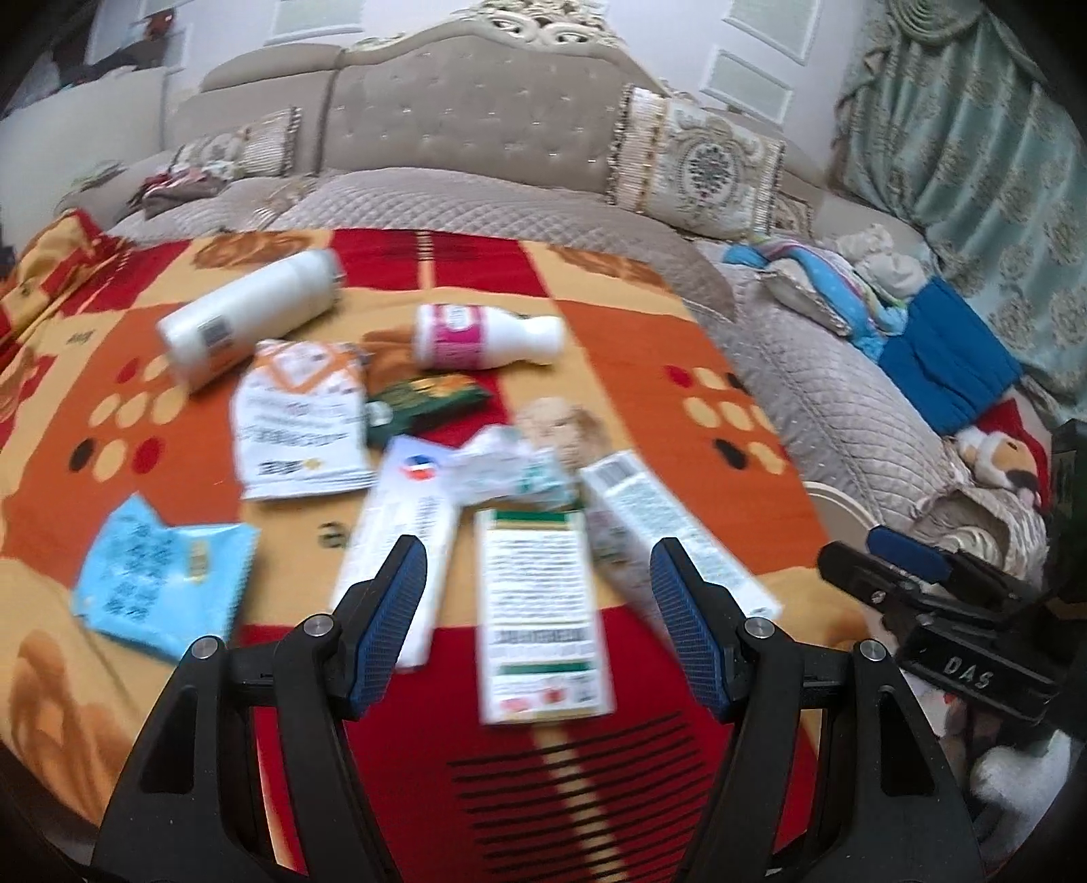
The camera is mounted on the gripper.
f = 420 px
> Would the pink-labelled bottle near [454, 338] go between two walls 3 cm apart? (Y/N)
N.
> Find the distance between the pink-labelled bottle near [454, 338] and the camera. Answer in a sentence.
I'd say 28 cm.
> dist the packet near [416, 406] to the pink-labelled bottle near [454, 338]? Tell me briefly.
Approximately 6 cm.
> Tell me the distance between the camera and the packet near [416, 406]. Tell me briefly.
Approximately 25 cm.
